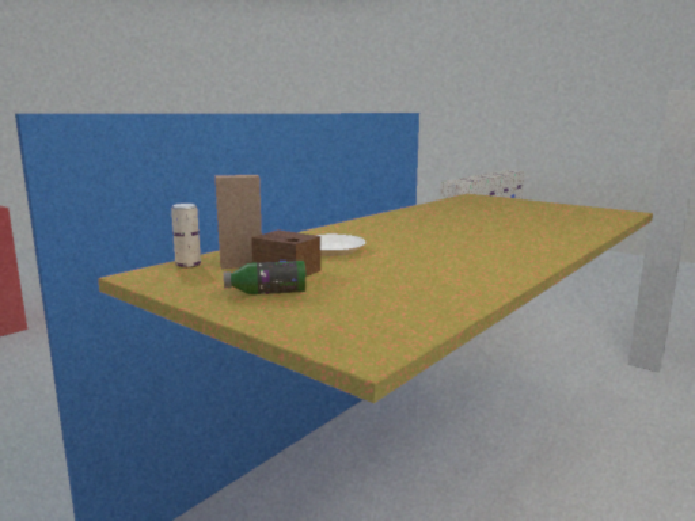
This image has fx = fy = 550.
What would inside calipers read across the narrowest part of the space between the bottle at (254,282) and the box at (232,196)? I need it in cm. 15.6
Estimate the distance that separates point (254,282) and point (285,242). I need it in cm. 14.3
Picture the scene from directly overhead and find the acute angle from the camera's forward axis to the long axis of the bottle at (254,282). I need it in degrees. 78
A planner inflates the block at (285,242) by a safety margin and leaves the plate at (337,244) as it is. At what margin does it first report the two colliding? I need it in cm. 8.1
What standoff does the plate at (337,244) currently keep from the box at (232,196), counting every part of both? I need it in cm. 11.1
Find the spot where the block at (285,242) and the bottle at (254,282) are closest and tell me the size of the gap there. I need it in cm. 3.7
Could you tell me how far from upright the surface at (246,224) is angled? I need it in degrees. 0
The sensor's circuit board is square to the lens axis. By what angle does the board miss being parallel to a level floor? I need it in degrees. 75
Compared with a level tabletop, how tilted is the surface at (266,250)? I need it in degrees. 90
